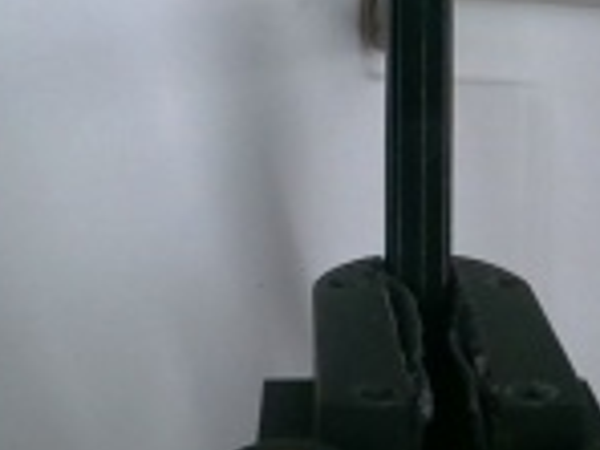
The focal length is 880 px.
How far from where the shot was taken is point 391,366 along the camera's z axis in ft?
0.272

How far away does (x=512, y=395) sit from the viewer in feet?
0.252

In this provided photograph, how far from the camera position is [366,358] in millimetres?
84

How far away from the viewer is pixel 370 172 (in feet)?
0.657

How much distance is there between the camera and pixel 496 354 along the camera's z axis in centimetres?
8.4

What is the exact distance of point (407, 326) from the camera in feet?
0.308

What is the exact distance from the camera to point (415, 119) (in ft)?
0.324

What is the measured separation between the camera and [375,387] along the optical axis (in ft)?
0.261

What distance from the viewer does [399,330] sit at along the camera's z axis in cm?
9.3
